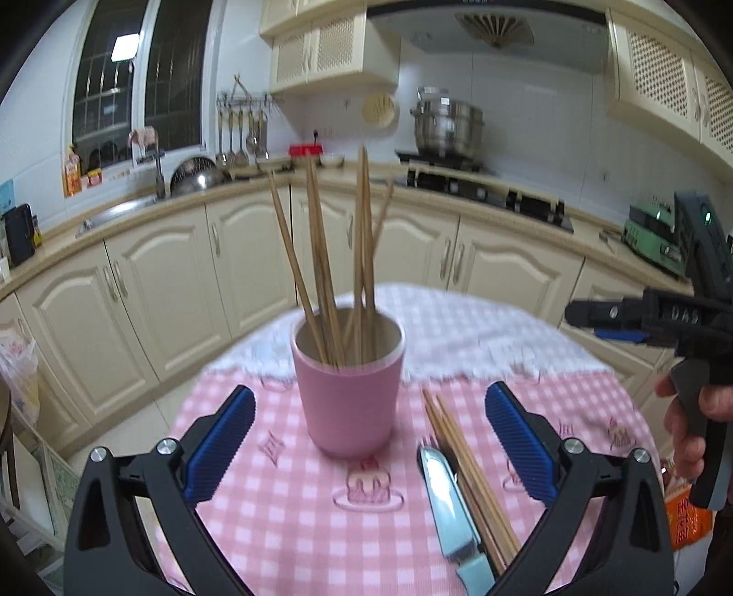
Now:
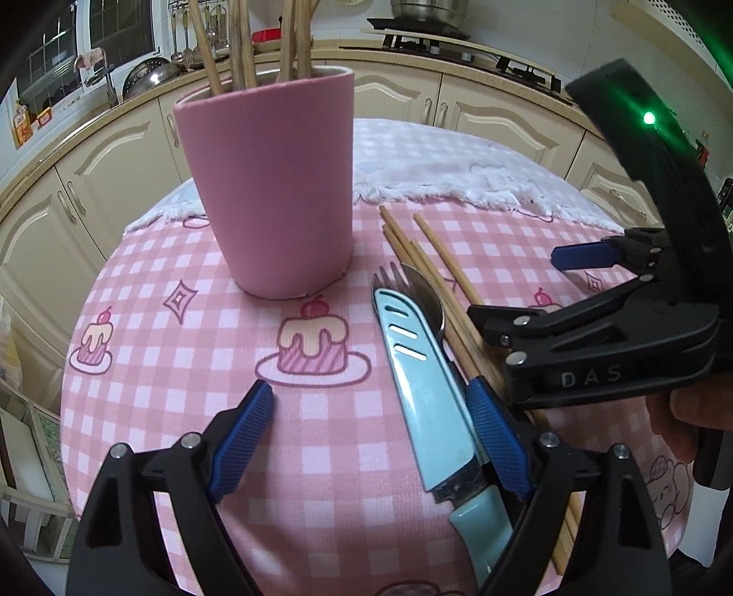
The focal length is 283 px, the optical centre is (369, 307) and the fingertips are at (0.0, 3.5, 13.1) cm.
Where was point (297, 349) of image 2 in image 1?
[359, 488]
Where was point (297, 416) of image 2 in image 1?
[360, 526]
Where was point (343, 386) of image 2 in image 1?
[387, 511]
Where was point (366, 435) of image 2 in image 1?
[400, 536]
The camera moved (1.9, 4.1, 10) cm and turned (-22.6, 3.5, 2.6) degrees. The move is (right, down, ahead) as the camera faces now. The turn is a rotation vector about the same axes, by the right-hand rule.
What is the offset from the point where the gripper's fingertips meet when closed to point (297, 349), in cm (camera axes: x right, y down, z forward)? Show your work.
In image 1: (359, 488)
Lens distortion: significant, but it mostly cancels in the depth
Without the rotation = (359, 488) rotated by (22.6, -3.5, -2.6) degrees = (349, 358)
Parallax in x = 349 - 297 = 52 px
Pixels from centre = 349 - 369 = -20 px
Depth = (focal length * move right - pixels from centre * move ahead) / parallax = (283 * 1.9 - (-20) * 10) / 52 = (537.7 - (-200)) / 52 = 737.7 / 52 = 14.2 cm
Right of the camera = (x - centre x) * depth / focal length = (297 - 369) * 14.2 / 283 = -3.6 cm
Down from the camera = (y - centre y) * depth / focal length = (349 - 307) * 14.2 / 283 = 2.1 cm
Offset = (right, down, depth) - fingertips = (-3.6, 2.1, 14.2) - (0.0, 3.5, 13.1) = (-3.6, -1.4, 1.1) cm
Between the fingers? maybe
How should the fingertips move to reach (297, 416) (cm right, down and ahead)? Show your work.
In image 1: (360, 526)
Lens distortion: too large to triangulate
Estimated depth ≈ 11.5 cm
Right of the camera ≈ -3.2 cm
Down from the camera ≈ 4.8 cm
Offset = (right, down, depth) - fingertips = (-3.2, 4.8, 11.5) - (0.0, 3.5, 13.1) = (-3.2, 1.3, -1.6) cm
Between the fingers? maybe
